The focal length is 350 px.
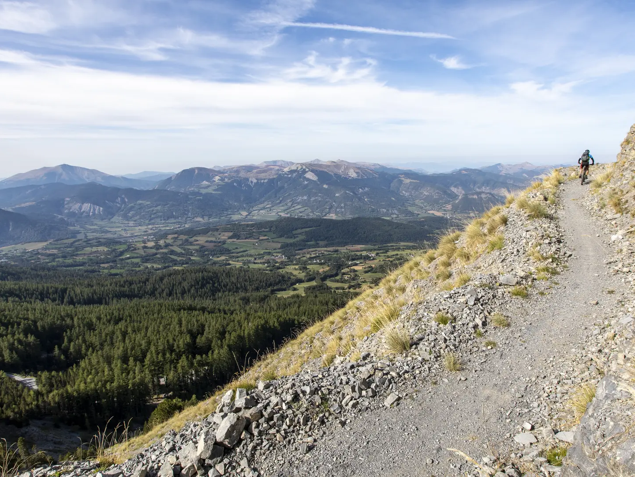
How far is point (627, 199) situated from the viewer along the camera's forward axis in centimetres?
1500

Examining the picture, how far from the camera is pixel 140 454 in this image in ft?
25.0

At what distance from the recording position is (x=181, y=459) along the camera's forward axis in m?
6.72

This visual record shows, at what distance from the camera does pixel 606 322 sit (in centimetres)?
781

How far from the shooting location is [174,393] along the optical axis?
2926 inches

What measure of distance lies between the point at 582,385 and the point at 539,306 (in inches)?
166

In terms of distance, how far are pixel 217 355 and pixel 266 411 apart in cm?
7459

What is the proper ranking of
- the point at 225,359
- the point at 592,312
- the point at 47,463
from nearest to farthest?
the point at 592,312 → the point at 47,463 → the point at 225,359

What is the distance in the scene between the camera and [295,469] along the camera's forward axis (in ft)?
20.4

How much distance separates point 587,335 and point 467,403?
3.61 m

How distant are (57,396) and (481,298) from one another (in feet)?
295

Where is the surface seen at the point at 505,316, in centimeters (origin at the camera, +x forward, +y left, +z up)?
(967, -550, -227)

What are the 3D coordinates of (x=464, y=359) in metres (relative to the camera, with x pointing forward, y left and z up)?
(8.28, -3.65, -2.97)

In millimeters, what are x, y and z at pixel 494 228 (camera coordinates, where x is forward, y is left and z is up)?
(18043, -9611, 539)

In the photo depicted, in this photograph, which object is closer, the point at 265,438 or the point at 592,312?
the point at 265,438

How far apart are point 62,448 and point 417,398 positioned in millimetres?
78525

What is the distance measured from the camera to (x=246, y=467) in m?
6.33

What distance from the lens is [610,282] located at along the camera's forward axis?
987 centimetres

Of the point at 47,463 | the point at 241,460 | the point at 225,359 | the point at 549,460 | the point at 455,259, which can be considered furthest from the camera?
the point at 225,359

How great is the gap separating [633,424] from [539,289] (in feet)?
23.8

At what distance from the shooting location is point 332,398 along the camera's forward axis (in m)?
7.53

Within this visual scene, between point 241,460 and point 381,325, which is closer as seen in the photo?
point 241,460

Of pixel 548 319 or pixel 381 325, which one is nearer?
pixel 548 319
